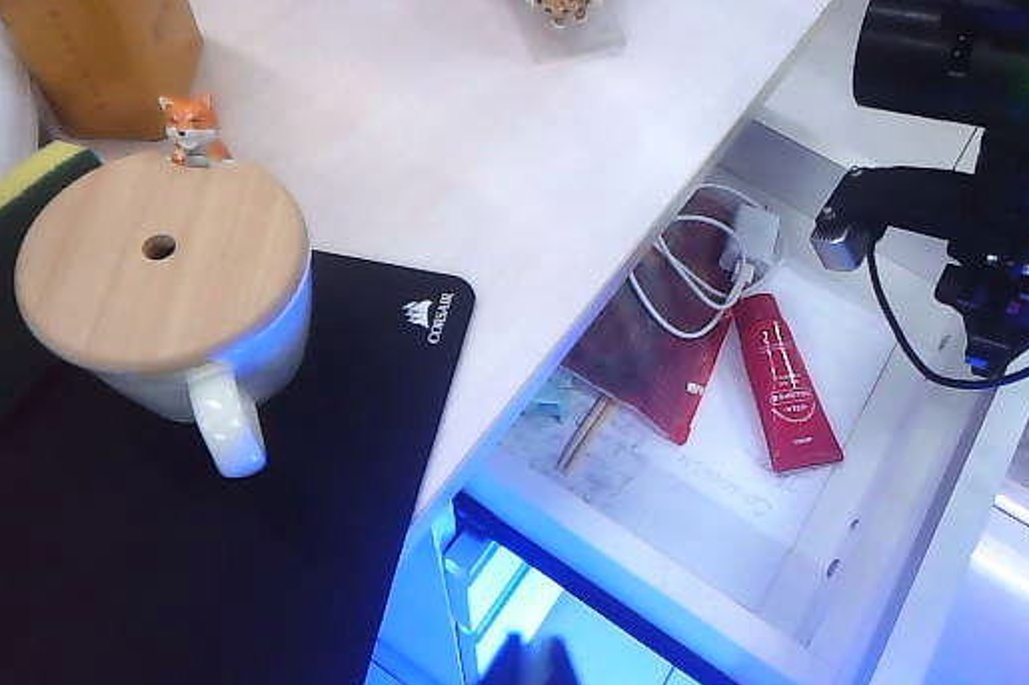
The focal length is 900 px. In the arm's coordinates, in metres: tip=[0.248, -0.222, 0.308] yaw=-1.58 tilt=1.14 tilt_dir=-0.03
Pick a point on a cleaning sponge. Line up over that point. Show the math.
Cleaning sponge: at (2, 272)
Going straight down, the gripper lands: below the picture
Gap right in the picture ≈ -0.233 m
Gap up in the picture ≈ 0.192 m
Picture right, in the arm's axes = (cos(yaw), sin(yaw)) = (cos(-1.58), sin(-1.58)) = (-0.009, -1.000)
Picture up, in the arm's axes = (-sin(yaw), cos(yaw)) = (1.000, -0.009)
Move = gap right × picture right + gap up × picture up = -0.233 × (-0.009, -1.000) + 0.192 × (1.000, -0.009) = (0.194, 0.231) m
Goal = tip + move = (0.248, -0.222) + (0.194, 0.231) = (0.442, 0.009) m
Distance to move = √(0.194² + 0.231²) = 0.302 m
Lined up to begin with (within 0.02 m)? 0.302 ≥ 0.02, so no
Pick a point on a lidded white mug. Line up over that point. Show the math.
Lidded white mug: at (162, 288)
Going straight down, the gripper lands: below the picture
Gap right in the picture ≈ -0.158 m
Gap up in the picture ≈ 0.174 m
Picture right, in the arm's axes = (cos(yaw), sin(yaw)) = (cos(-1.58), sin(-1.58)) = (-0.009, -1.000)
Picture up, in the arm's axes = (-sin(yaw), cos(yaw)) = (1.000, -0.009)
Move = gap right × picture right + gap up × picture up = -0.158 × (-0.009, -1.000) + 0.174 × (1.000, -0.009) = (0.175, 0.156) m
Goal = tip + move = (0.248, -0.222) + (0.175, 0.156) = (0.423, -0.066) m
Distance to move = √(0.175² + 0.156²) = 0.234 m
Lined up to begin with (within 0.02 m)? 0.234 ≥ 0.02, so no
